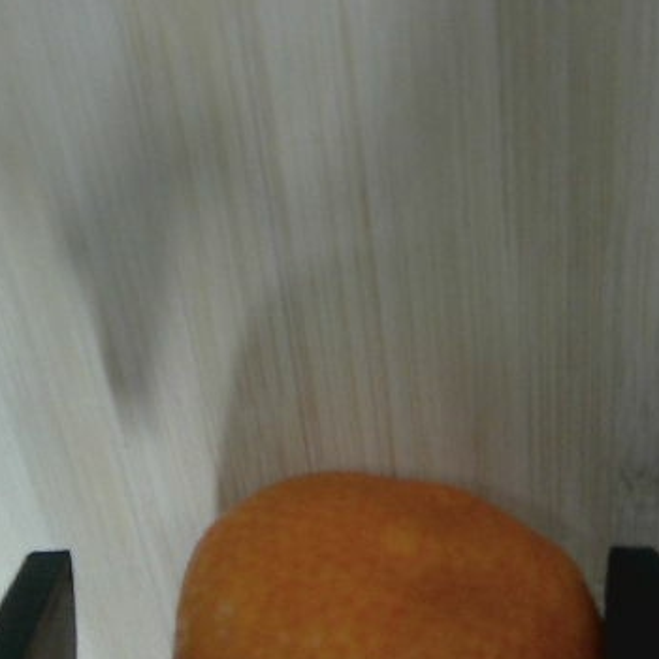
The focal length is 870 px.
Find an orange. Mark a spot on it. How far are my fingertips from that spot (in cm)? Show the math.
Where the fingertips would meet: pixel (332, 571), depth ~ 16.0 cm
Orange: pixel (345, 590), depth ~ 13.2 cm
Ahead = object depth - fingertip depth = 13.2 - 16.0 = -2.8 cm
Right of the fingertips ~ 0.0 cm
Down from the fingertips ~ -0.8 cm
Total distance = sqrt(ahead**2 + right**2 + down**2) = sqrt((-2.8)**2 + 0.0**2 + (-0.8)**2) = 2.9 cm
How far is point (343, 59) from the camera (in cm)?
12.0
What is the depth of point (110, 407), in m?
0.157
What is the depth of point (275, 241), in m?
0.135
